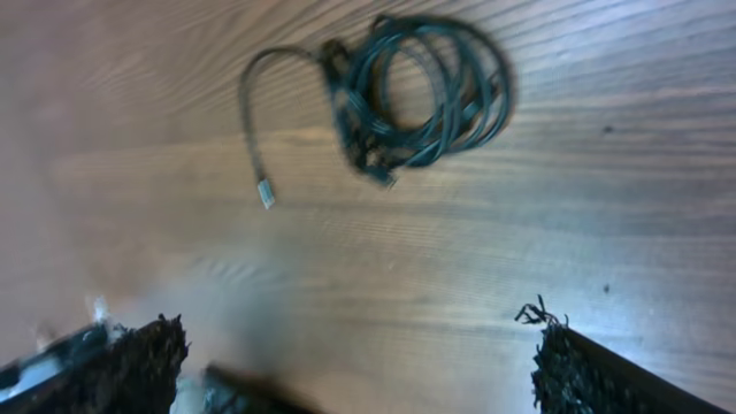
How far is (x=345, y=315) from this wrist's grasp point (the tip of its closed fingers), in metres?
0.32

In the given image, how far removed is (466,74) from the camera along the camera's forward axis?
0.851 feet

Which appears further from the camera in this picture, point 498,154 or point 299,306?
point 299,306

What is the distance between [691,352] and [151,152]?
23.75 inches

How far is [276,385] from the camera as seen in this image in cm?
53.0

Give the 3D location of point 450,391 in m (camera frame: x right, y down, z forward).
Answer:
(0.082, 0.180, 0.358)

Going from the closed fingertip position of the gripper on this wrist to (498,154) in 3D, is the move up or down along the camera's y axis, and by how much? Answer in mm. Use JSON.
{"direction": "up", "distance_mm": 71}

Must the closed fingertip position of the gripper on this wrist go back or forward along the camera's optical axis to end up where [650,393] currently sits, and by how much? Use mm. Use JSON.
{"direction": "back", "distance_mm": 33}

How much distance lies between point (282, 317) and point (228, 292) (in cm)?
10.3

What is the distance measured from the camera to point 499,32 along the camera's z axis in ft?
0.79

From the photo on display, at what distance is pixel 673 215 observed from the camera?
8.69 inches

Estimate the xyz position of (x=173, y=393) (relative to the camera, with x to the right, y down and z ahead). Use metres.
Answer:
(-0.047, 0.046, 0.090)

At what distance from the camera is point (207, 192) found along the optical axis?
47.2 cm

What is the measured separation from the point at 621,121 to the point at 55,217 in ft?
3.22

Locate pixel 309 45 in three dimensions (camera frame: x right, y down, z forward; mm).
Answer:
(-48, -139, 323)

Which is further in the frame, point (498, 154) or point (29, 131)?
point (29, 131)

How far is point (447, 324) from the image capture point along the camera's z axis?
1.098 ft

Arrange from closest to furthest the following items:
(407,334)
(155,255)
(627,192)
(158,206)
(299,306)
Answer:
(627,192) → (407,334) → (299,306) → (158,206) → (155,255)

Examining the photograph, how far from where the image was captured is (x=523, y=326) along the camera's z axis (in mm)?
295

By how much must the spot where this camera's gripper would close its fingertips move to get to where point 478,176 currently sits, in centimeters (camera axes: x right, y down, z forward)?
(8.5, -5.6, 18.3)

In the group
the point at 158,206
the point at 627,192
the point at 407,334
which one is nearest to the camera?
the point at 627,192

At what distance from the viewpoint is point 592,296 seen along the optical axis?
260 millimetres

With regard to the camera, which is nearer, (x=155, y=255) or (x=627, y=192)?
(x=627, y=192)

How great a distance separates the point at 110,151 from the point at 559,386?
678 millimetres

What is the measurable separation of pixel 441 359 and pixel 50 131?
0.80m

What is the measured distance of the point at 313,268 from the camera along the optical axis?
0.41m

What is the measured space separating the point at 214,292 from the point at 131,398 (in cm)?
50.1
